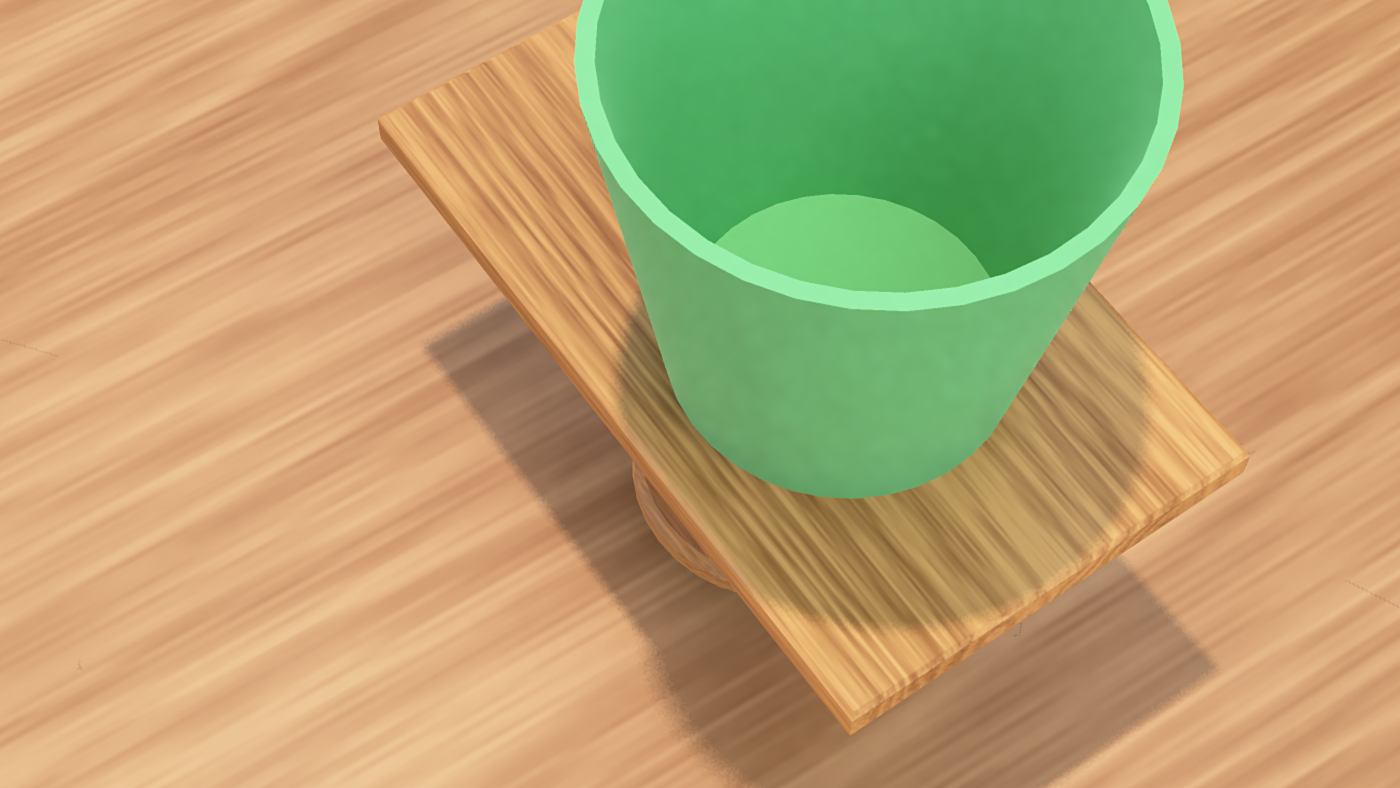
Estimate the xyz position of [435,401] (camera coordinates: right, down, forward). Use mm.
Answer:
(-55, 2, 513)

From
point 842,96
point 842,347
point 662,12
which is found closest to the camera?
point 842,347

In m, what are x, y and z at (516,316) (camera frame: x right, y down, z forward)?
(-0.039, -0.016, 0.523)

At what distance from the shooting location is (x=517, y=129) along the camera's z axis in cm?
45.9

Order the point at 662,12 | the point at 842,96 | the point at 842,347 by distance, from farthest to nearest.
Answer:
the point at 842,96 → the point at 662,12 → the point at 842,347

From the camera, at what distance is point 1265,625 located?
19.31 inches

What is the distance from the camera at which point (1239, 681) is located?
484mm

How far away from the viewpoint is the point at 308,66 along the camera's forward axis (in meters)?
0.555

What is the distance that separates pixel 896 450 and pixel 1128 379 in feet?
0.184

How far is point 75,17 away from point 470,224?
6.31 inches

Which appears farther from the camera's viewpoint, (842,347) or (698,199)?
(698,199)

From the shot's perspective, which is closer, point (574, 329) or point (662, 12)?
point (662, 12)

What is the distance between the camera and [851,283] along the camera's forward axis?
1.438 ft

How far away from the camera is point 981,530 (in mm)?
419

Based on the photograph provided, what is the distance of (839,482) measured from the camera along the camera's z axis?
0.414 m

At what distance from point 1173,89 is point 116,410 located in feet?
0.801

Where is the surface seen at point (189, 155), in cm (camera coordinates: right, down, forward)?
(-11.2, -5.2, 54.3)

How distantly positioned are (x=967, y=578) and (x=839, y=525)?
0.023 m

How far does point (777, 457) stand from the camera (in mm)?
409

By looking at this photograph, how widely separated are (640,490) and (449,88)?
0.090 m

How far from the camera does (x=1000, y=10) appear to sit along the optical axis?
404mm

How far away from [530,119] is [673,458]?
76 millimetres
